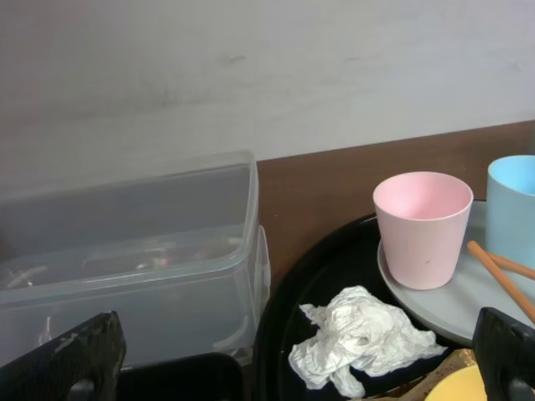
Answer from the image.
(1) Moving forward 2 in along where it's aimed, does the hand stay short of the tissue at 357,341? (yes/no)
Solution: yes
(2) To center the gripper on the tissue at 357,341, go left or right?
Solution: That's right.
(3) In the gripper frame, how far must I translate up or down so I'm aligned with the tissue at 357,341?
Solution: That's 4.6 in down, gripper frame.
